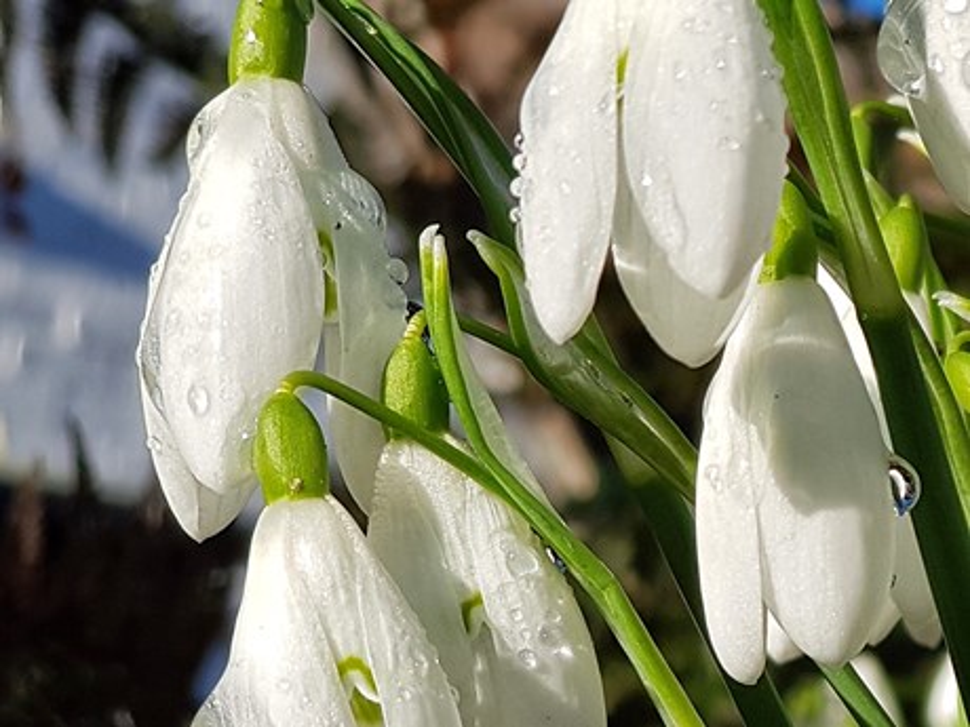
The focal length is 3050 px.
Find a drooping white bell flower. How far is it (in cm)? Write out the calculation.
Pixel: (256, 289)
Edges: (197, 538), (302, 91)
Apparent size = sqrt((302 - 197)^2 + (538 - 91)^2) = 459 px
True size ≈ 2.4 cm
Depth = focal length * true size / apparent size = 3050 * 2.4 / 459 = 15.9 cm
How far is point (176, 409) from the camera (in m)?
0.157
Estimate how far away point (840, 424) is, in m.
0.152
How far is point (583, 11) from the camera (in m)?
0.147
